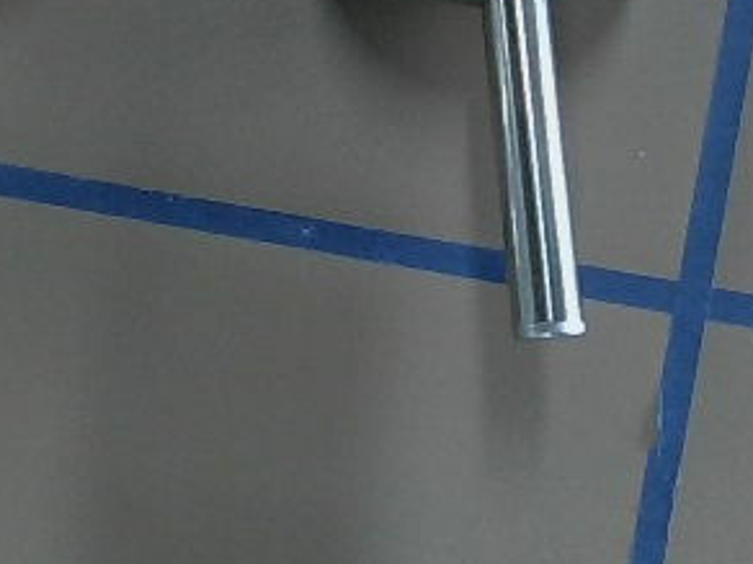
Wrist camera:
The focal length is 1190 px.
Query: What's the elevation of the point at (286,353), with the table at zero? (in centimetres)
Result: approximately 0 cm
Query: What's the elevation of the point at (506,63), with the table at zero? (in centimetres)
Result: approximately 5 cm
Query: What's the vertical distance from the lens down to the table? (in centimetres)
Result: approximately 36 cm
